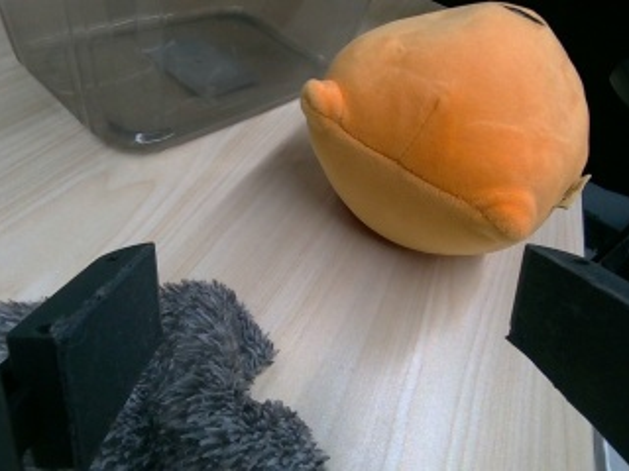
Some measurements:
Input: How much distance separates the camera from the point at x=144, y=173?
Options: 10.3 centimetres | 46.7 centimetres | 21.9 centimetres | 4.8 centimetres
Output: 21.9 centimetres
Input: Give me the depth of the point at x=453, y=401.
Options: 37.5 centimetres | 18.2 centimetres
Output: 18.2 centimetres
Input: Of the two, the point at x=468, y=61 and the point at x=2, y=128, which one is farther back?
Options: the point at x=468, y=61 | the point at x=2, y=128
Output: the point at x=2, y=128
Input: Camera distance of the point at x=191, y=216?
Options: 10.0 centimetres | 20.9 centimetres | 43.6 centimetres
Output: 20.9 centimetres
Input: What is the depth value of the point at x=333, y=175?
Options: 20.1 centimetres | 47.2 centimetres | 30.8 centimetres
Output: 20.1 centimetres
Input: Estimate the true distance between the point at x=453, y=401 and the point at x=468, y=61.
Options: 13.9 centimetres | 51.2 centimetres | 98.5 centimetres | 26.6 centimetres
Output: 13.9 centimetres
